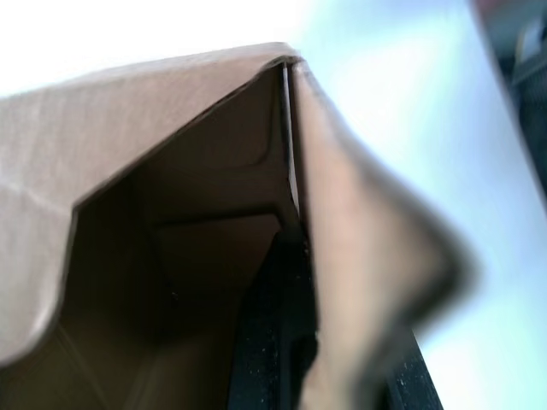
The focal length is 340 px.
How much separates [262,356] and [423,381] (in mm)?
27

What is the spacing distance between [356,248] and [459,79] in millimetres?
196

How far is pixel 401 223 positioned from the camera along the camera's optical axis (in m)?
0.071

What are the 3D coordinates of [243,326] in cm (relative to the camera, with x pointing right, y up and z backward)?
(-0.6, -2.3, -6.1)

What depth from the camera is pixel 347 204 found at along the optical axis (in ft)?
0.235

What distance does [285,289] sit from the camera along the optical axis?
70 mm

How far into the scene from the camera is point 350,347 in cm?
6.2

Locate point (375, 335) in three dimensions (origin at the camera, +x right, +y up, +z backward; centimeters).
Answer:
(1.9, -2.5, -6.2)

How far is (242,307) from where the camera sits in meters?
0.065

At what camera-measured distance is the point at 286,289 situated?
7.0 cm

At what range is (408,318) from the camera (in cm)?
6.4

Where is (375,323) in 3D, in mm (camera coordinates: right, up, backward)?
(19, -23, -63)

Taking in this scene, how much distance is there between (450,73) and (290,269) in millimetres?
200

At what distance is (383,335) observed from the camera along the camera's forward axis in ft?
0.204

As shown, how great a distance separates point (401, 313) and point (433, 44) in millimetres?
210

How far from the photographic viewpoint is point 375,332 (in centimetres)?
6.3
